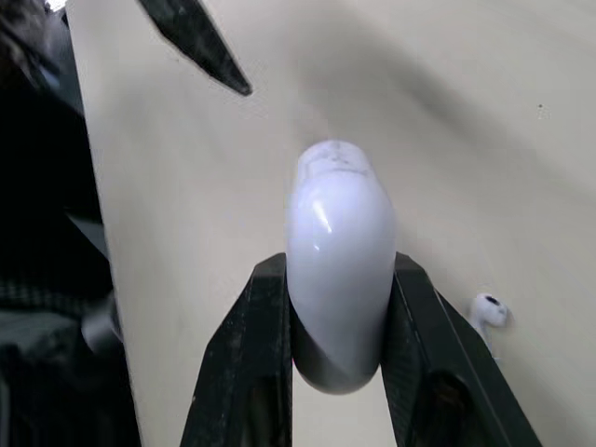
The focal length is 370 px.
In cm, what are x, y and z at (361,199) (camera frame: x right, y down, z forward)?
(1.1, -0.5, 6.4)

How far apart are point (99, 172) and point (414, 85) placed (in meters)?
0.288

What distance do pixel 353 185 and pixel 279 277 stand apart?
0.023 meters

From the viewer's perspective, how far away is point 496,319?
0.591ft

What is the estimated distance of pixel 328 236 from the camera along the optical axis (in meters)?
0.062

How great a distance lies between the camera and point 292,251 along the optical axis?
0.067 metres

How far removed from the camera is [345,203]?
0.064m

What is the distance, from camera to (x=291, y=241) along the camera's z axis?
0.068 meters

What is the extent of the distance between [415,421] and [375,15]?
33.0cm

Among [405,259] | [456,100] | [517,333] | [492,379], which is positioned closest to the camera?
[492,379]

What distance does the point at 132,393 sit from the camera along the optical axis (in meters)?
0.256

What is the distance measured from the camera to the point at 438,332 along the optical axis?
0.061 metres

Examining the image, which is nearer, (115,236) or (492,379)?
(492,379)

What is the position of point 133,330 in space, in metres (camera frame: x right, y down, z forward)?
(-0.116, 0.073, 0.254)

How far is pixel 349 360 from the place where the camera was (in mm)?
70

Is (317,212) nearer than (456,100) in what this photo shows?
Yes

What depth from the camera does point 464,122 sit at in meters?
0.239

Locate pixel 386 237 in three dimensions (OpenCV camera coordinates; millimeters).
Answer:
(16, 2, 65)

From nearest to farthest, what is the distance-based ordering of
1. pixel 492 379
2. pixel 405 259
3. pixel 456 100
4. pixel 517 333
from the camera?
pixel 492 379
pixel 405 259
pixel 517 333
pixel 456 100

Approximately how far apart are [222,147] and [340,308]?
0.253 m

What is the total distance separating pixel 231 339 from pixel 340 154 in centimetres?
4.2

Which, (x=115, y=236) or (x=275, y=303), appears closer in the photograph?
(x=275, y=303)

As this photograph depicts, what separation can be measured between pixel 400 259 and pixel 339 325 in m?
0.022
